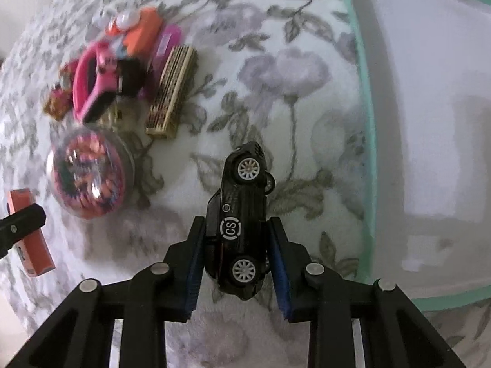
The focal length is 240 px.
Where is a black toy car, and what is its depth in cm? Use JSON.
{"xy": [235, 253], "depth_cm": 9.5}
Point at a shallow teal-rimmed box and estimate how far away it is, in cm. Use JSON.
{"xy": [366, 81], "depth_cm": 13.3}
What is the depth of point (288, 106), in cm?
16.2
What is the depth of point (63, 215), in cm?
19.3
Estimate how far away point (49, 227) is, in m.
0.195
